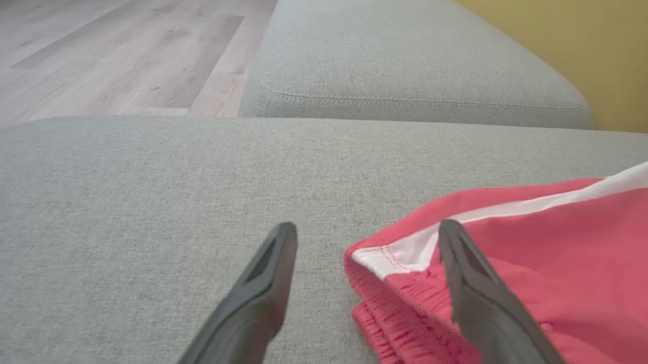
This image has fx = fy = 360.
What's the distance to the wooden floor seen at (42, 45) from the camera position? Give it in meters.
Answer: roughly 1.631 m
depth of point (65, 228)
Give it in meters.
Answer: roughly 0.224 m
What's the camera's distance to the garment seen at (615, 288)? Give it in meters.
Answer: roughly 0.162 m
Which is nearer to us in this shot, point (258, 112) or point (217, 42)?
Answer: point (258, 112)
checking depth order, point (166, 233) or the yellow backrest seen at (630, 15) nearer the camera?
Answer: point (166, 233)
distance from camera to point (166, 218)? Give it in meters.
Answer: roughly 0.229 m
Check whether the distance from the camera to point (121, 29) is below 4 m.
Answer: yep
